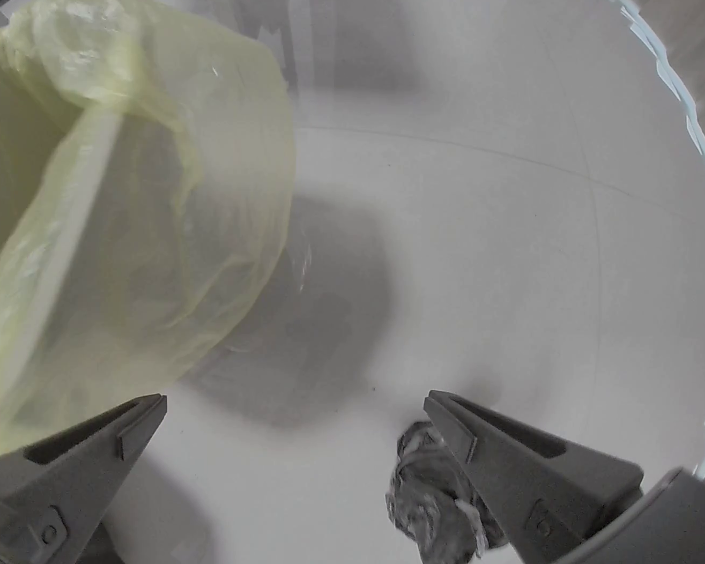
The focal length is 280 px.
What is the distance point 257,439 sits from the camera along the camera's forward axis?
27.1 cm

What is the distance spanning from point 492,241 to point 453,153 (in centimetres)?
11.6

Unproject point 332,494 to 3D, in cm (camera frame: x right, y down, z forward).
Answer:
(-1.2, 24.2, 27.6)

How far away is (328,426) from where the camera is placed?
282 millimetres

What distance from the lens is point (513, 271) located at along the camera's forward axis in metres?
0.318

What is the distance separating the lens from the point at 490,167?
0.326 metres

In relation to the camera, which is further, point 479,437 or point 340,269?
point 340,269

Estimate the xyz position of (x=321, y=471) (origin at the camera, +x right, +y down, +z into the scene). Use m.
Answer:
(-0.026, 0.210, 0.277)

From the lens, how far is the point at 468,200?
318mm

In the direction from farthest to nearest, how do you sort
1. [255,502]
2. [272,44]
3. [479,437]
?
[272,44], [255,502], [479,437]

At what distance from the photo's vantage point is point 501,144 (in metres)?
0.332

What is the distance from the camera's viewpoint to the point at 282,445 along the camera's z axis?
0.900 feet

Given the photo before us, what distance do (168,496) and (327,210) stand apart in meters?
0.405

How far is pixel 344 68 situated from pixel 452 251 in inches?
10.96

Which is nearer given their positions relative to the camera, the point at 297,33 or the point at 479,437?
the point at 479,437

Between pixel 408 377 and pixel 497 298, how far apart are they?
136 mm

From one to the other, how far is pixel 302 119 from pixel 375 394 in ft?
1.081

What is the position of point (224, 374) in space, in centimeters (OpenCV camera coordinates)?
(-13.5, 10.3, 27.4)

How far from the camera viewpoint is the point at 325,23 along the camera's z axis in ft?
1.066

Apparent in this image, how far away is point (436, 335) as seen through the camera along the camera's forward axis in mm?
302

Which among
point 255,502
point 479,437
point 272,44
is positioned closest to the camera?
point 479,437

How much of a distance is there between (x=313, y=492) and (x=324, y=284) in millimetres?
237

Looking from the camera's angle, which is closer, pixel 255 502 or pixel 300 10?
pixel 255 502
